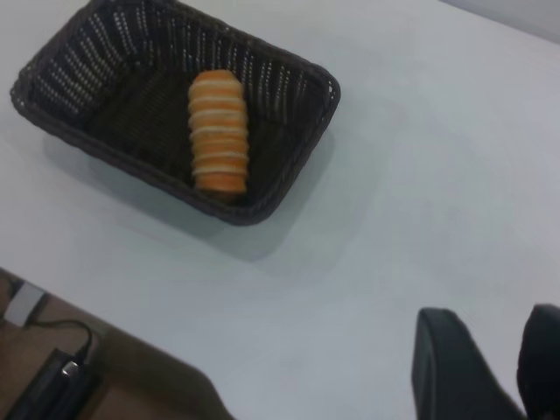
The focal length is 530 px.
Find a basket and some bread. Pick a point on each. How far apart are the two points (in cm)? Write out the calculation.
Basket: at (328, 96), depth: about 52.8 cm
Bread: at (220, 131), depth: about 55.4 cm
Difference across the image: about 11.4 cm
Depth difference = 55.4 - 52.8 = 2.6 cm
Straight-line distance = sqrt(difference across the image^2 + depth difference^2) = sqrt(11.4^2 + 2.6^2) = 11.7 cm
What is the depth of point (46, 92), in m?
0.558
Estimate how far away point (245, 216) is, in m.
0.481
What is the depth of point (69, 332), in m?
1.417
